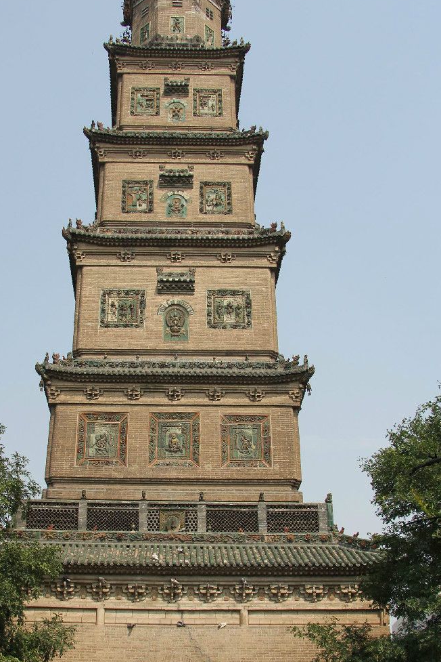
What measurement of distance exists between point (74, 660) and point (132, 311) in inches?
385

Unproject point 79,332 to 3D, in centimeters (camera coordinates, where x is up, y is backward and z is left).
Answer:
(-4, -2124, 385)

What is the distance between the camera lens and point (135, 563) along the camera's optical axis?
15515mm

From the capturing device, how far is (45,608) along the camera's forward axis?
1543 centimetres

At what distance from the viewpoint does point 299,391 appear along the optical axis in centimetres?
2025

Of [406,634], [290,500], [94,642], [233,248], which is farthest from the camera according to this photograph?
[233,248]

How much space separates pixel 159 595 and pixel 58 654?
2.46m

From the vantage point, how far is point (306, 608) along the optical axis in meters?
15.8

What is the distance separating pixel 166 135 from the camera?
24.7 metres

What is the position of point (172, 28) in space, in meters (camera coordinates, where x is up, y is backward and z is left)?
(10.27, -27.78, 1.67)

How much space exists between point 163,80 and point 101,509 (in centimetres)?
1517

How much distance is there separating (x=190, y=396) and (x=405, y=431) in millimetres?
5687

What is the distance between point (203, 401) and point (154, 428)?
146 cm

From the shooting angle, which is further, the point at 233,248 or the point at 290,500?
the point at 233,248

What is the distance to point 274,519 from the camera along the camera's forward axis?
58.0 ft

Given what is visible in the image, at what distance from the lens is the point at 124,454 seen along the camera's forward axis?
19.1 m

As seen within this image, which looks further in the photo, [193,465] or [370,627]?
[193,465]

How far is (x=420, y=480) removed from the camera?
1358 cm

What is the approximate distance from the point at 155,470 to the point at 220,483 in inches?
63.2

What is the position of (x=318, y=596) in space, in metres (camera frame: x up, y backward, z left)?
(-5.48, -15.89, -2.03)

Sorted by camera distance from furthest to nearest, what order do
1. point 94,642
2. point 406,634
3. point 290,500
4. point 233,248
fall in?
point 233,248 → point 290,500 → point 94,642 → point 406,634

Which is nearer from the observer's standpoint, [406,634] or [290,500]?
[406,634]

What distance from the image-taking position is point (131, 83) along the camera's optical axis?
26.3 meters
